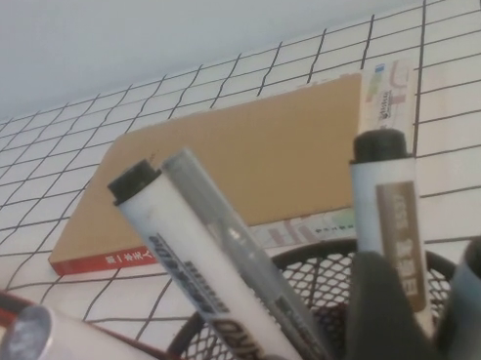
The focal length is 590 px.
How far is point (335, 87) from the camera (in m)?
0.430
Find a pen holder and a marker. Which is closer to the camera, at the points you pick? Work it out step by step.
Pen holder: at (316, 268), depth: about 17.7 cm
Marker: at (149, 200), depth: about 15.2 cm
Depths: 15.2 < 17.7
Closer to the camera: marker
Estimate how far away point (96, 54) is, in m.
0.697
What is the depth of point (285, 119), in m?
0.422
